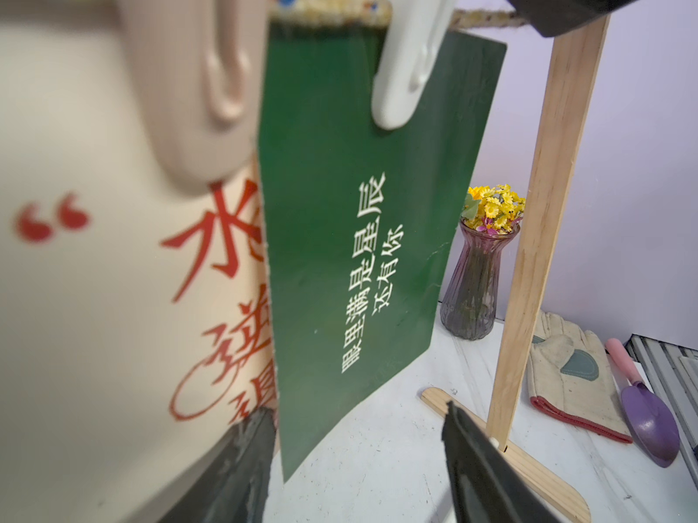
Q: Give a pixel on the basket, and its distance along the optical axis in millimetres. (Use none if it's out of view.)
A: none
Q: is there a white peg here
A: Yes
Q: Give a pixel on a dark green postcard, and its distance along the optical axis in millimetres. (Use none if it's out of view.)
A: column 359, row 253, 119 mm
